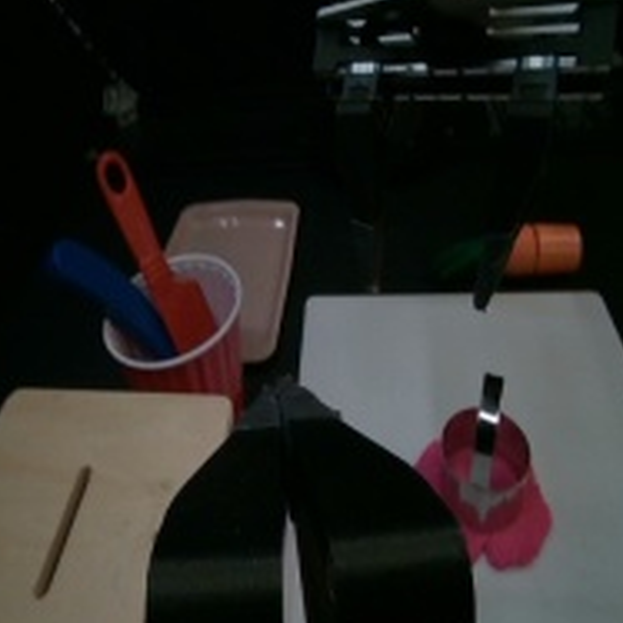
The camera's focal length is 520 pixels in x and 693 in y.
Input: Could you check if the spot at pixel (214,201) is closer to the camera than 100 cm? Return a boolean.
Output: True
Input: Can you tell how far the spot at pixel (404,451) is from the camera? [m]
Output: Looks like 0.412 m.
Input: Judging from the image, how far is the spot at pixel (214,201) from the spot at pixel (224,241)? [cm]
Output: Roughly 8.4 cm in a straight line.
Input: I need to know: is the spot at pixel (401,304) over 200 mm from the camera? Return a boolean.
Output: True
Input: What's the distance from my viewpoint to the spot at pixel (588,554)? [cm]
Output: 35.0 cm.
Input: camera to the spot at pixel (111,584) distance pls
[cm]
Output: Close to 23.6 cm.
